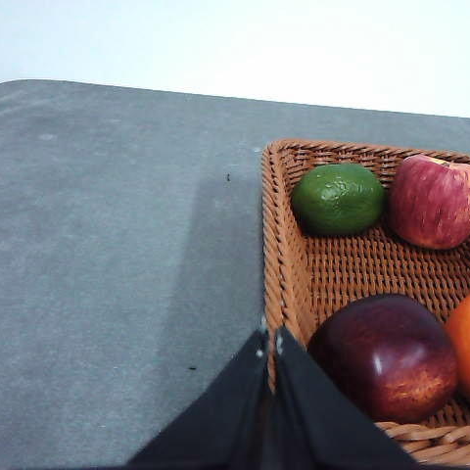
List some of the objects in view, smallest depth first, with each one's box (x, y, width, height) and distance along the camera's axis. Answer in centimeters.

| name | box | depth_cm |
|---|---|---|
| red apple | [308, 295, 149, 127] | 19.2 |
| green avocado | [291, 164, 94, 72] | 33.6 |

